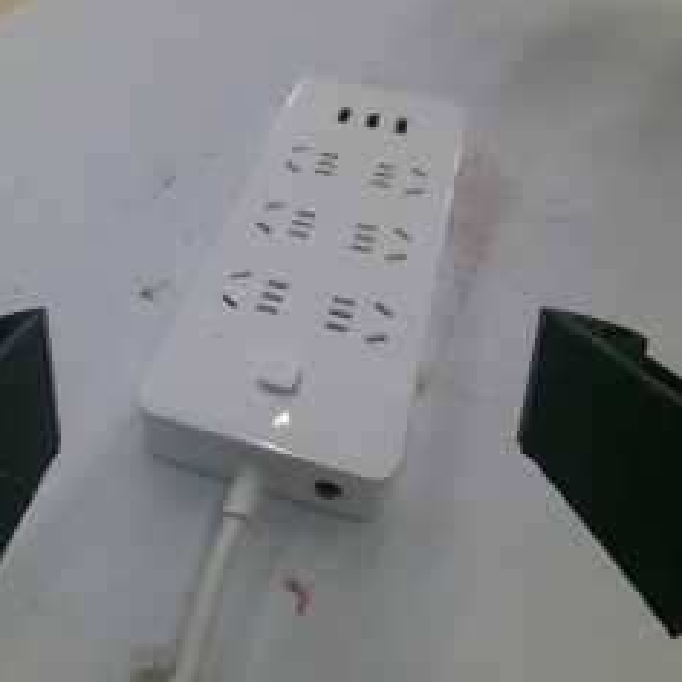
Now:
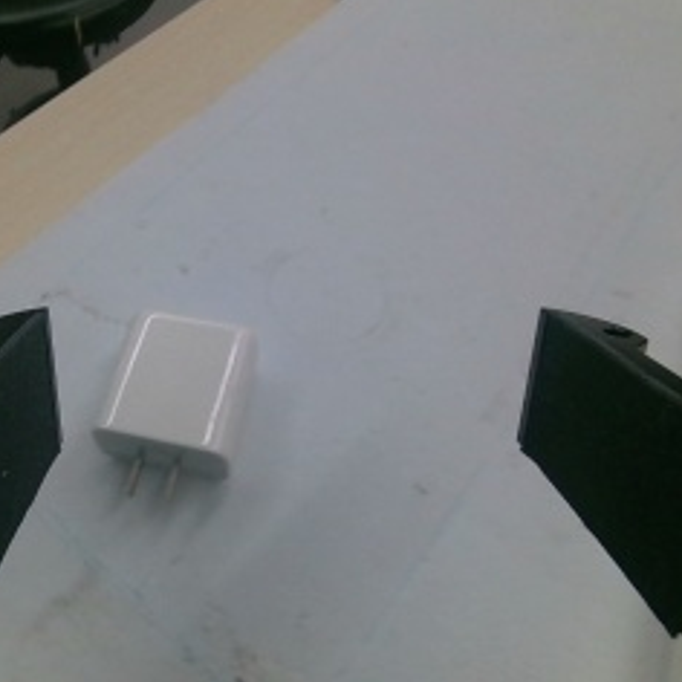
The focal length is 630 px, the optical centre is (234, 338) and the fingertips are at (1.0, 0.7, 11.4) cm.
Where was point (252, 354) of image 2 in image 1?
out of view
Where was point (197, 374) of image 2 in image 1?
out of view
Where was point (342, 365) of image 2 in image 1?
out of view
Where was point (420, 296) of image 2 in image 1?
[49, 171]
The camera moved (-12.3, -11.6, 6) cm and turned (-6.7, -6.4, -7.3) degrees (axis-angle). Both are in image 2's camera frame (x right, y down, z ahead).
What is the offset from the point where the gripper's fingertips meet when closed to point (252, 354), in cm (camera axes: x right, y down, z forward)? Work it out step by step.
In image 1: out of view, so can't triangulate
Depth by eye ≈ 22.7 cm
Right of the camera = (x - centre x) × depth / focal length = (252 - 234) × 22.7 / 630 = 0.6 cm
Down from the camera = (y - centre y) × depth / focal length = (354 - 338) × 22.7 / 630 = 0.6 cm
Offset = (right, down, depth) - fingertips = (0.6, 0.6, 22.7) - (1.0, 0.7, 11.4) = (-0.4, -0.1, 11.3) cm
Is that point where the fingertips would close? no
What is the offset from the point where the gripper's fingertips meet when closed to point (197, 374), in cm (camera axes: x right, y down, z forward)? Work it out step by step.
In image 1: out of view, so can't triangulate
Depth by eye ≈ 21.3 cm
Right of the camera = (x - centre x) × depth / focal length = (197 - 234) × 21.3 / 630 = -1.3 cm
Down from the camera = (y - centre y) × depth / focal length = (374 - 338) × 21.3 / 630 = 1.2 cm
Offset = (right, down, depth) - fingertips = (-1.3, 1.2, 21.3) - (1.0, 0.7, 11.4) = (-2.3, 0.5, 9.9) cm
Is that point where the fingertips would close? no
